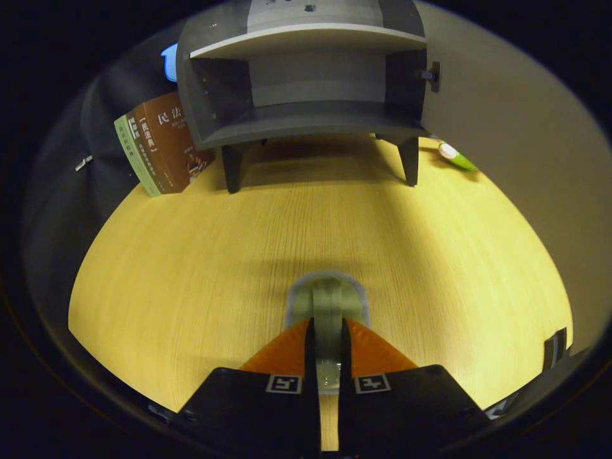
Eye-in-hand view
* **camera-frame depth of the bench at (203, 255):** 27 cm
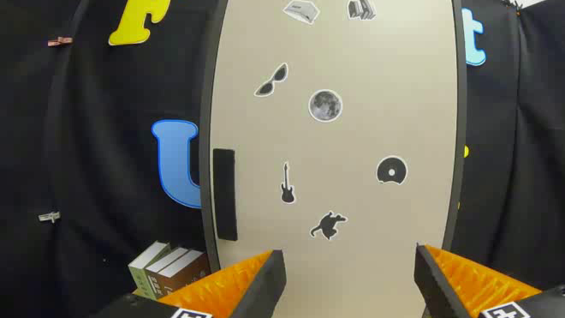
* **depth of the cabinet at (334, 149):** 37 cm
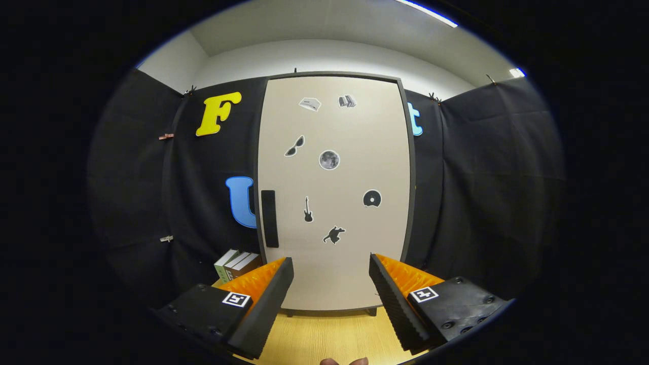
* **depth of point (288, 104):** 30 cm
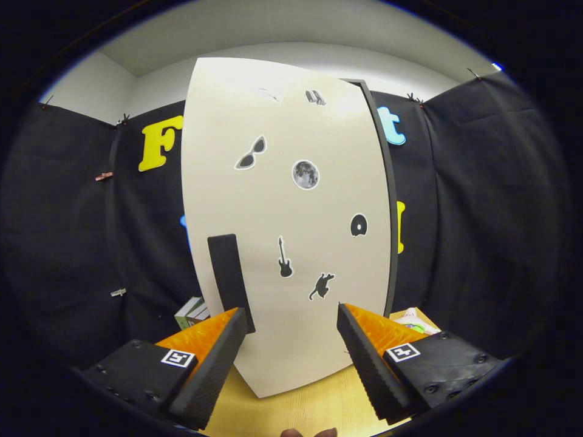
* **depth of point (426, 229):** 85 cm
